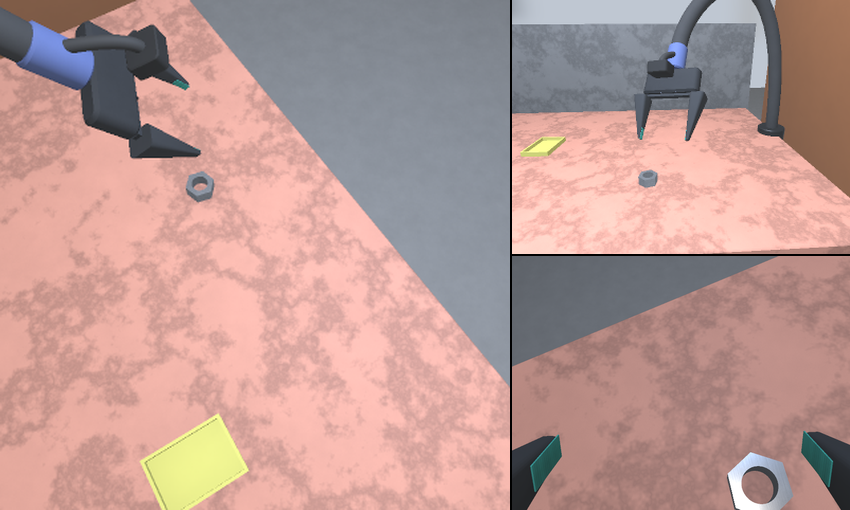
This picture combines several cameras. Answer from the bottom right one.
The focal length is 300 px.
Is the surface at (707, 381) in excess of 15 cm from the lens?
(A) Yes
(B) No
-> (A) Yes
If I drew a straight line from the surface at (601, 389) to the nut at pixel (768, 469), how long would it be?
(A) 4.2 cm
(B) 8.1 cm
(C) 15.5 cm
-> (C) 15.5 cm
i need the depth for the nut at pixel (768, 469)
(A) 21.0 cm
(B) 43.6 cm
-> (A) 21.0 cm
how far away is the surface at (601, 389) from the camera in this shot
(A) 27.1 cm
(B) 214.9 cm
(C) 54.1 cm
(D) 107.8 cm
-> (A) 27.1 cm
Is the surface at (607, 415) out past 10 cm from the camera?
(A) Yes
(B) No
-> (A) Yes
